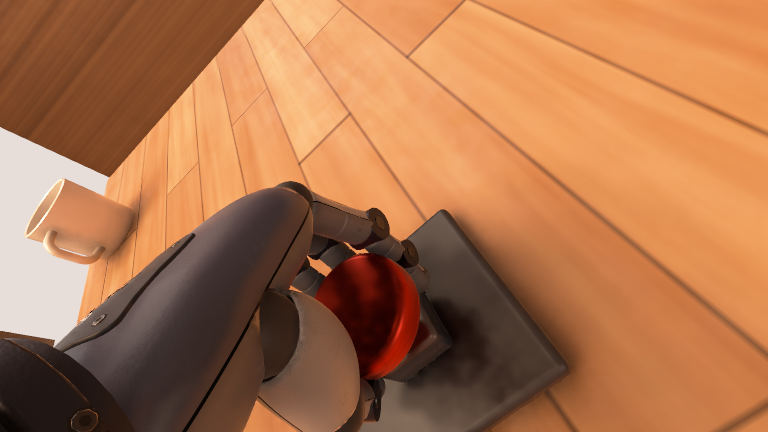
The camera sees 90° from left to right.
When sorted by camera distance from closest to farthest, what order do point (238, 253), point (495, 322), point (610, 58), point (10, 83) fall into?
point (238, 253), point (495, 322), point (610, 58), point (10, 83)

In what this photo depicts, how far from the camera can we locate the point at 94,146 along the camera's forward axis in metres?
2.19

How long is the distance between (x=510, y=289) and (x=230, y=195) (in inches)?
13.19

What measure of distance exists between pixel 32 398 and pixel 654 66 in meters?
0.27

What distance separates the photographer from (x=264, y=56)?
1.811 ft

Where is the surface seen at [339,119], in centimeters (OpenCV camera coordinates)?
(-4.2, -9.1, 36.2)

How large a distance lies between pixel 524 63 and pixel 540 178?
93 mm

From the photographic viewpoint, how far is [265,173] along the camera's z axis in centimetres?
40.0

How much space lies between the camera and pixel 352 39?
0.42 m

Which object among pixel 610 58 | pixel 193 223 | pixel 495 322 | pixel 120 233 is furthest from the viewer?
pixel 120 233

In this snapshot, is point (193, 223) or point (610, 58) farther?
point (193, 223)

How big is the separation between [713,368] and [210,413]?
6.64 inches

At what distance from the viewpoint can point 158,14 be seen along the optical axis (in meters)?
1.92

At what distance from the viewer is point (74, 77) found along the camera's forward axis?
195.0cm

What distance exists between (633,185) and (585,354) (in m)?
0.08

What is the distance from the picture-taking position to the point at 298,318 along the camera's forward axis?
99 mm

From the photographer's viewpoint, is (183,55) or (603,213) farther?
(183,55)

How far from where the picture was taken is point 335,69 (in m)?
0.41

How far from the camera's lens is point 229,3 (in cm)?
200.0

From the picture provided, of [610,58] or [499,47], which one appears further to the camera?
[499,47]

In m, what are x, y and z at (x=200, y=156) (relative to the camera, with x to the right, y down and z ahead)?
(-0.253, -0.082, 0.528)

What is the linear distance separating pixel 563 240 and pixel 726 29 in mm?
132

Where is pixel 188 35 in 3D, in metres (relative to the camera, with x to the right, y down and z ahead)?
(-1.031, -0.952, 2.021)
